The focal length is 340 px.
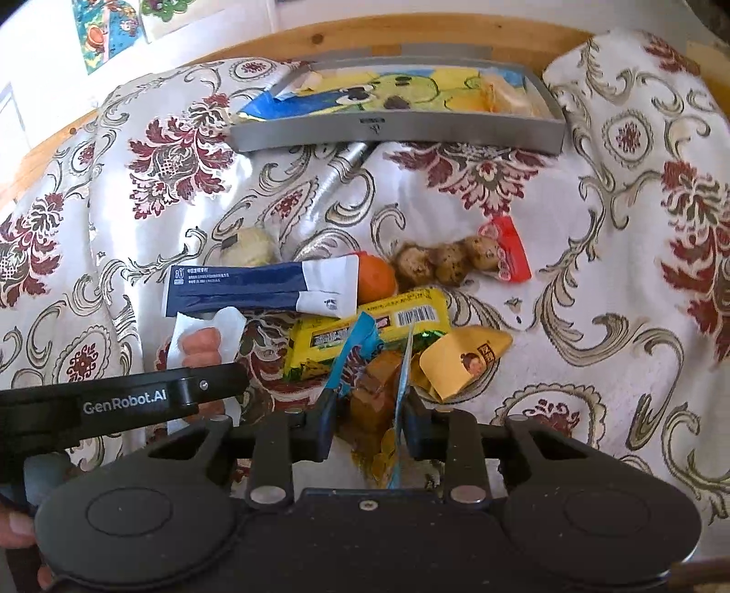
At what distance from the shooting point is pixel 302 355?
209 millimetres

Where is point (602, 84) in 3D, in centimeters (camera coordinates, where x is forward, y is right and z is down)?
(25.7, 27.3, -26.9)

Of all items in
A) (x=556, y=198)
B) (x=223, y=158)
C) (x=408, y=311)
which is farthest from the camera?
(x=223, y=158)

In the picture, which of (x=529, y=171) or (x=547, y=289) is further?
(x=529, y=171)

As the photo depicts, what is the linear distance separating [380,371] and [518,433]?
0.06 m

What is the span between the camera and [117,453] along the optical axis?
0.562 ft

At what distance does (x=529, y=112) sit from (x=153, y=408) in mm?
351

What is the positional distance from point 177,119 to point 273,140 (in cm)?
15.9

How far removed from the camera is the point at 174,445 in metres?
0.07

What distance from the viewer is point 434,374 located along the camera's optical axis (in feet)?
0.59

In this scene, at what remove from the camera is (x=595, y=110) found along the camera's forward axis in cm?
26.7

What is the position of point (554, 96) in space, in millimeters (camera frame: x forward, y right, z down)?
(286, 210, -247)

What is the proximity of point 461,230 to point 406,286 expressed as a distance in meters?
0.06

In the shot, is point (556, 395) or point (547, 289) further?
point (547, 289)

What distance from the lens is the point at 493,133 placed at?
0.26 m

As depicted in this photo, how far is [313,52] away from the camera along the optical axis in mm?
421

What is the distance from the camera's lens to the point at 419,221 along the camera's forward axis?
26.7 cm

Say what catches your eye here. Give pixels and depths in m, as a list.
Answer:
- round pale cake (249,247): 0.256 m
- yellow bar packet (416,303): 0.215 m
- grey tray (397,132): 0.288 m
- small orange-yellow packet (461,361): 0.181 m
